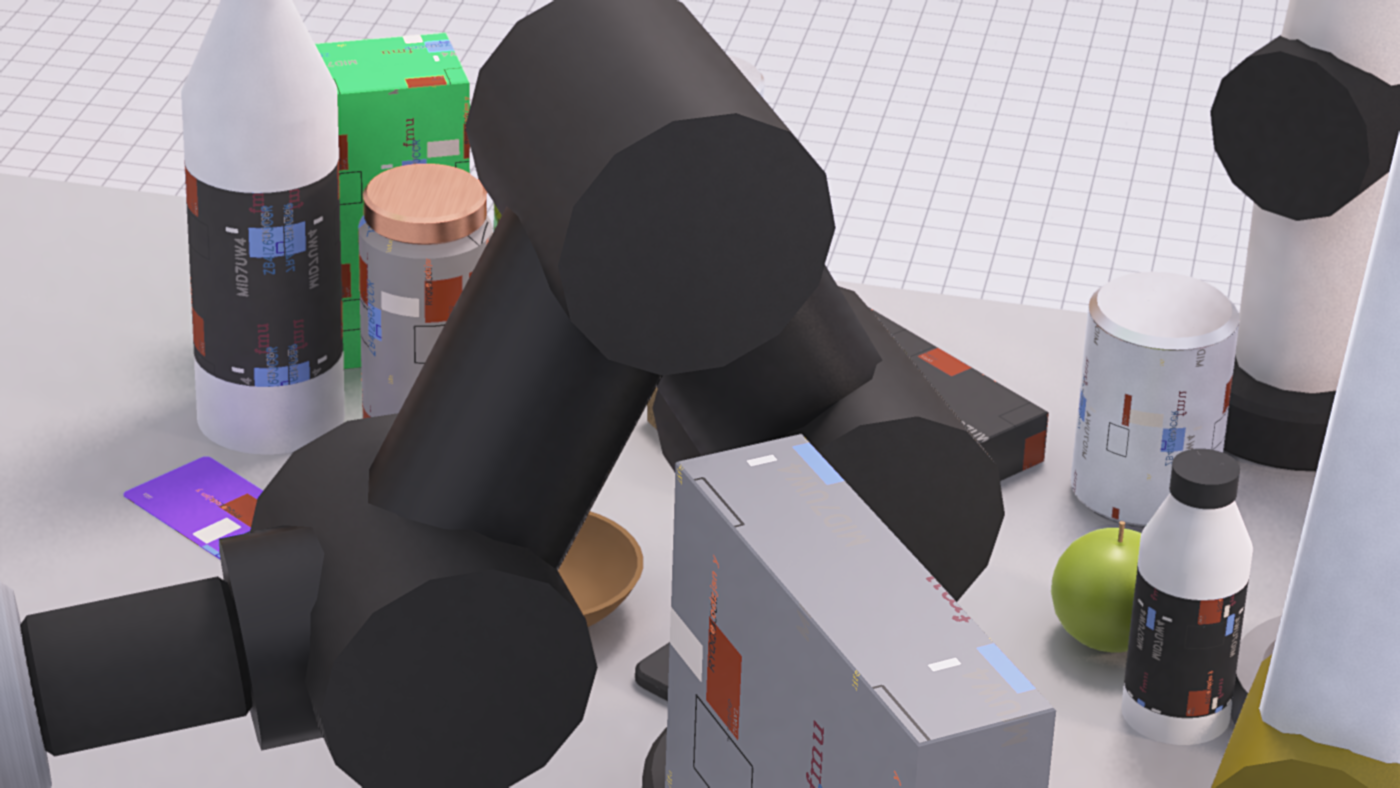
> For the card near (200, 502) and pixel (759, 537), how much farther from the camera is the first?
55 centimeters
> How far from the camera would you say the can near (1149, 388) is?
170 centimeters
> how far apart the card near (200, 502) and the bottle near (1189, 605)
50 centimeters
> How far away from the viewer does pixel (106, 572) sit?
169 centimeters
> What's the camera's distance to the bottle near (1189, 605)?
156 centimeters
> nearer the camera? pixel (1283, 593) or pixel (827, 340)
pixel (827, 340)
